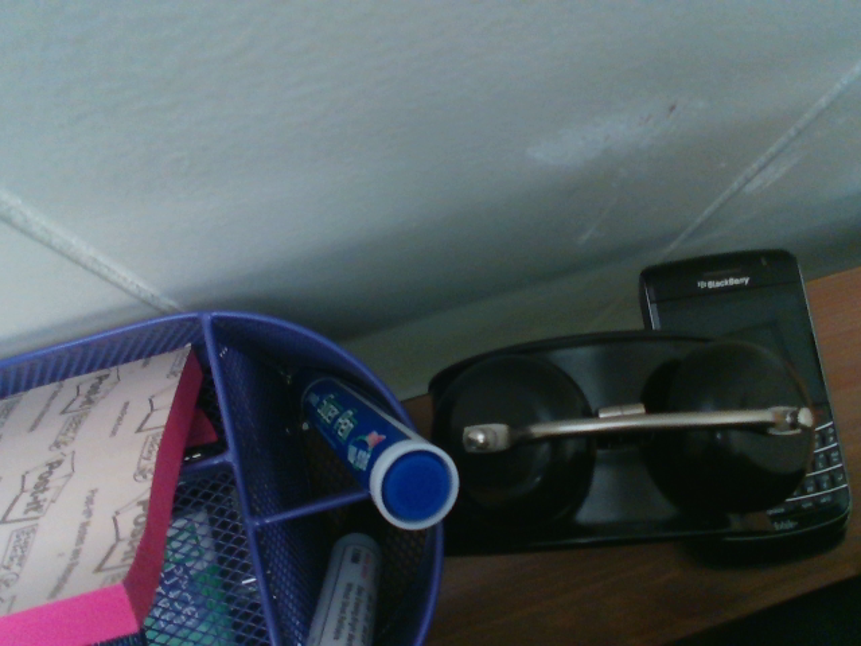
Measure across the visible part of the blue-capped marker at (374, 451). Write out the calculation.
Actual size ~ 1.6 cm
Endpoints: (357, 478), (396, 420)
Size in pixels = sqrt((396 - 357)**2 + (478 - 420)**2) = 70 px
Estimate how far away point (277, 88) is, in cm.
12.4
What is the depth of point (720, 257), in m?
0.308
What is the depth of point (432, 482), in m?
0.166
